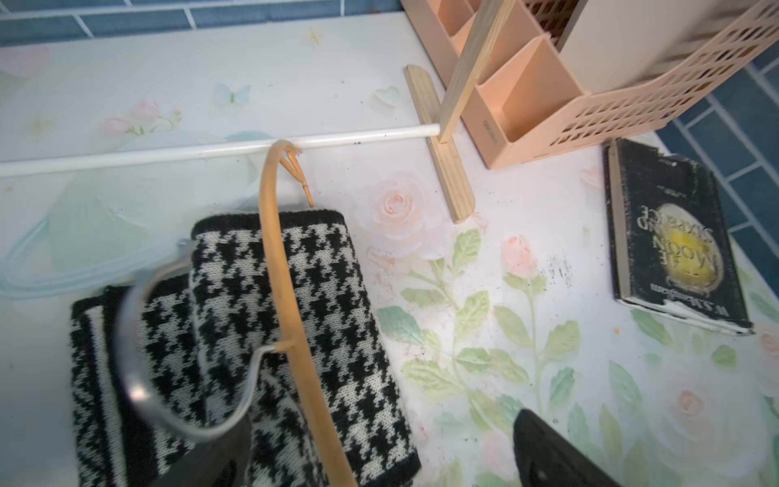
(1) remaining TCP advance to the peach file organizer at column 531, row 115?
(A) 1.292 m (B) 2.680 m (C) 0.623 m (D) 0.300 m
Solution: D
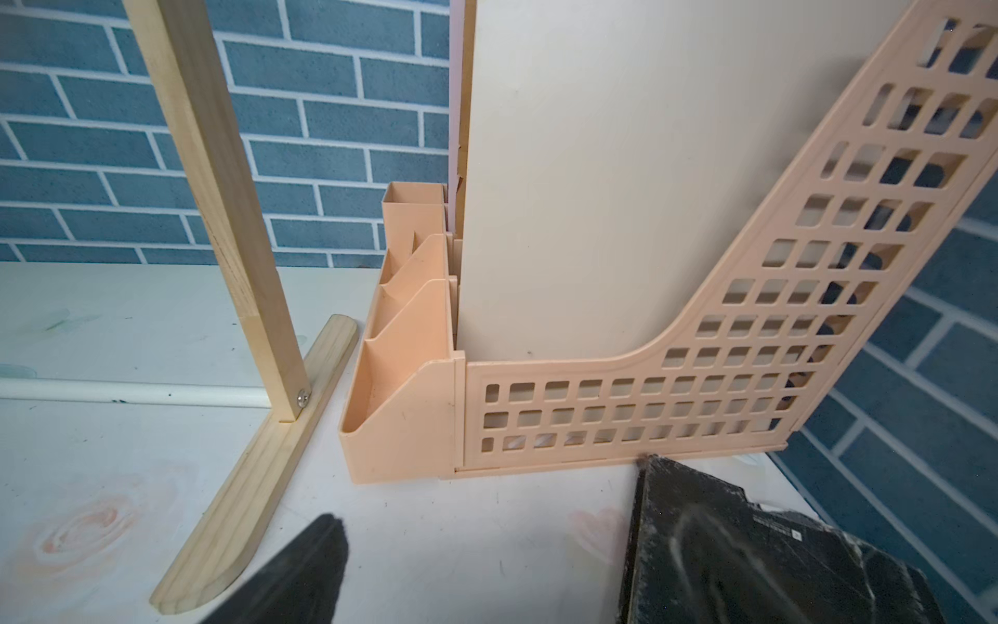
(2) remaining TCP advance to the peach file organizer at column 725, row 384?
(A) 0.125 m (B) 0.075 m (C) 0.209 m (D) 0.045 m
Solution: A
